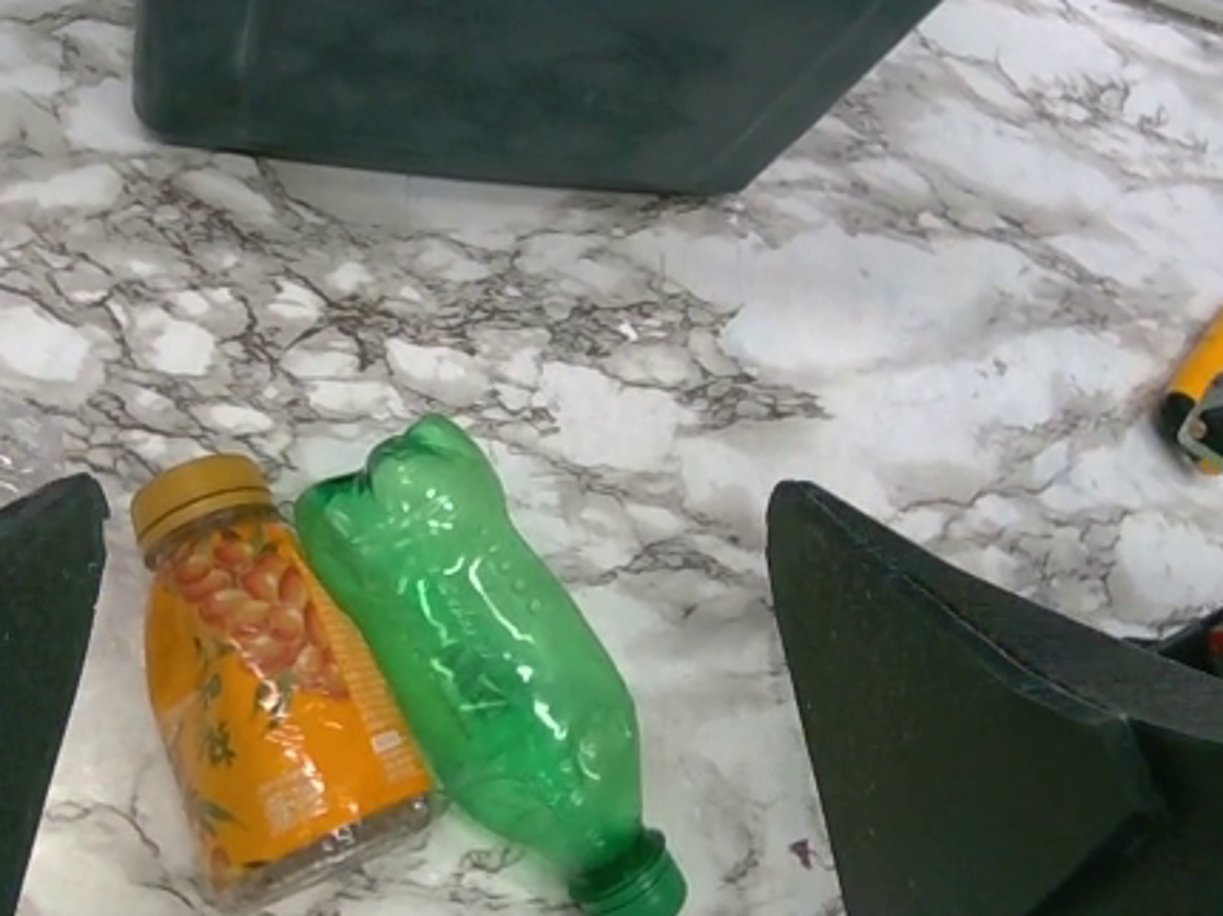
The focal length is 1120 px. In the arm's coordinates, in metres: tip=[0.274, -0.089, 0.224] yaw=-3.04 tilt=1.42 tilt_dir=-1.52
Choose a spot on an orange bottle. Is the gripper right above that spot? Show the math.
Orange bottle: at (288, 743)
Going straight down, the gripper lands at: (257, 741)
Offset right in the picture ≈ 0.008 m
Offset up in the picture ≈ -0.001 m
Picture right, in the arm's axes = (cos(yaw), sin(yaw)) = (cos(-3.04), sin(-3.04)) = (-0.995, -0.101)
Picture up, in the arm's axes = (-sin(yaw), cos(yaw)) = (0.101, -0.995)
Move = offset right * picture right + offset up * picture up = 0.008 * (-0.995, -0.101) + (-0.001) * (0.101, -0.995) = (-0.008, 0.000) m
Goal = tip + move = (0.274, -0.089) + (-0.008, 0.000) = (0.266, -0.089) m
Length of the move = sqrt((-0.008)^2 + 0.000^2) = 0.008 m
Lined up (within 0.02 m)? 0.008 < 0.02, so yes
